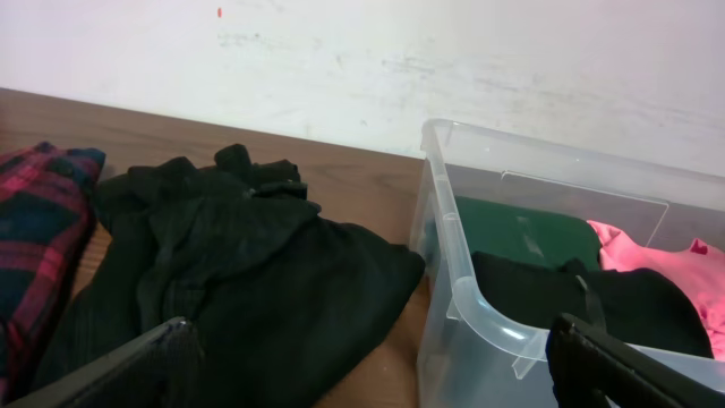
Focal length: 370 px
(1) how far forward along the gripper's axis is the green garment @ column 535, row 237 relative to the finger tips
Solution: 22.0 centimeters
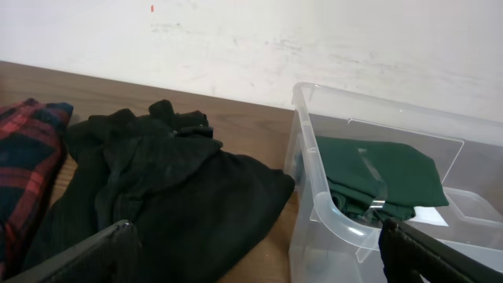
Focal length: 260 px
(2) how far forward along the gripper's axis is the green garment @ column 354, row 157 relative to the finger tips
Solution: 23.1 centimeters
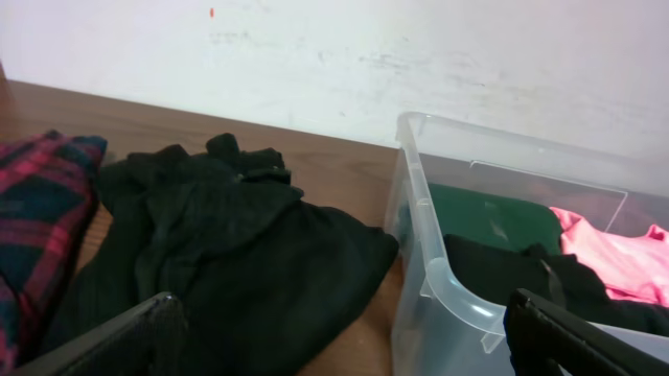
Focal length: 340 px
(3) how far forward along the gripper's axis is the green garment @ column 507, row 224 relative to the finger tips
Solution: 21.4 centimeters
